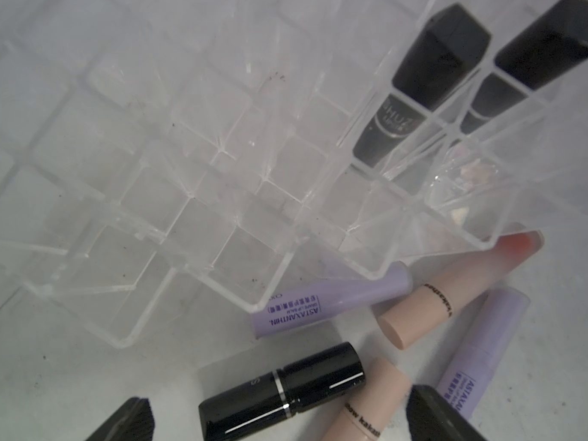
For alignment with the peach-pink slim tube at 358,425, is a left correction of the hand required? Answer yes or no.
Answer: no
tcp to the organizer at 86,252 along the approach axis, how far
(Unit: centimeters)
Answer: 6.2cm
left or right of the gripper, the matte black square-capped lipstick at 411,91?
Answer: right
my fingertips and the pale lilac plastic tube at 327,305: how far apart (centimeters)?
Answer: 5.7cm
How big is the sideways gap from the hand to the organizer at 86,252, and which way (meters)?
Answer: left: 0.086m
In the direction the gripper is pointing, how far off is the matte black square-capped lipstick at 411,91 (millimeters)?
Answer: 53mm
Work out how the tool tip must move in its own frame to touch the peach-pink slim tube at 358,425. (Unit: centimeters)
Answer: right: 4.2cm, down: 3.8cm and forward: 1.9cm
